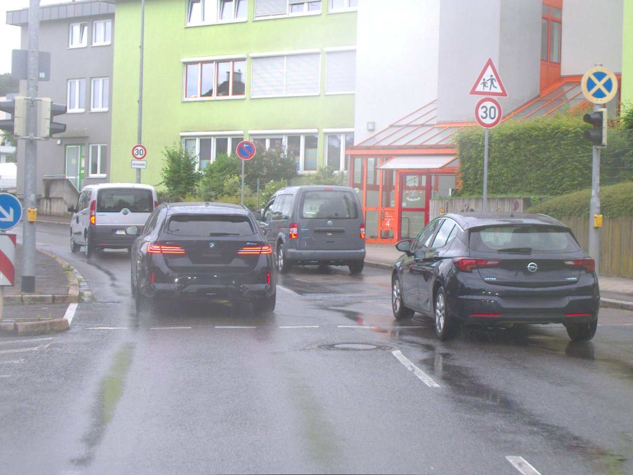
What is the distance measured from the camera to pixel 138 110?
61688 mm

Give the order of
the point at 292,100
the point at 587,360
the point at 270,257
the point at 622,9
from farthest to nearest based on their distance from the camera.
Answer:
the point at 292,100
the point at 622,9
the point at 270,257
the point at 587,360

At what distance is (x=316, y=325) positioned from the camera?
54.9ft

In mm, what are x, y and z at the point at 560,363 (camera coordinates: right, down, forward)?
(2564, 1316, 14272)

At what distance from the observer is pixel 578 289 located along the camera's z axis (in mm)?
14399

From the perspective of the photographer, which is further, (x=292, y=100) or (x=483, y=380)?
(x=292, y=100)

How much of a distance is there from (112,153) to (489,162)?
118ft

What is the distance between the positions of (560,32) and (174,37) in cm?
2177

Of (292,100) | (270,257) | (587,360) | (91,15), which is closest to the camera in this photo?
(587,360)

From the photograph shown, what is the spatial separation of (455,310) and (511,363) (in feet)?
3.71

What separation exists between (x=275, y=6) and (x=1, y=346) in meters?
44.1

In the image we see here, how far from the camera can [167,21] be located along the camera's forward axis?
199 feet

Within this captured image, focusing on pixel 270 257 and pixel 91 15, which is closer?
pixel 270 257

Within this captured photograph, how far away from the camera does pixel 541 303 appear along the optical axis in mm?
14304

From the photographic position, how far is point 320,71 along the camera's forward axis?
55.0 metres

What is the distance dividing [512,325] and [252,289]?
4.11m

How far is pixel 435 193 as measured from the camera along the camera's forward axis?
1594 inches

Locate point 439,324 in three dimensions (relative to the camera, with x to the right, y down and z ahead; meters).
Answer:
(1.29, 0.91, 14.30)

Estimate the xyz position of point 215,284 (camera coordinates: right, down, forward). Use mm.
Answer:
(-1285, 599, 17301)

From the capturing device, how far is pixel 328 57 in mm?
54703

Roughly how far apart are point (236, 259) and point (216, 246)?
31 centimetres

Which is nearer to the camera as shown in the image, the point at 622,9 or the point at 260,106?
the point at 622,9

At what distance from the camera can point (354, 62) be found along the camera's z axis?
53.9 metres
